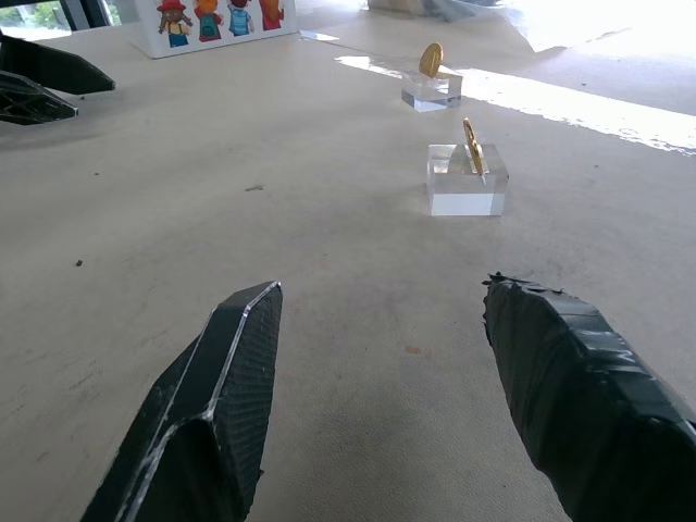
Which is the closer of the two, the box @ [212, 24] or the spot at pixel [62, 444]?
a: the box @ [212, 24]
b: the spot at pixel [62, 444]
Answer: b
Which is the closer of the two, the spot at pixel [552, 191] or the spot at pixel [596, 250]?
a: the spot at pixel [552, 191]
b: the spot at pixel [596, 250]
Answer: b
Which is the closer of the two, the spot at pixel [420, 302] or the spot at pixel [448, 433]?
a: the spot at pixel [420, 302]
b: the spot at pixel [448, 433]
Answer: b
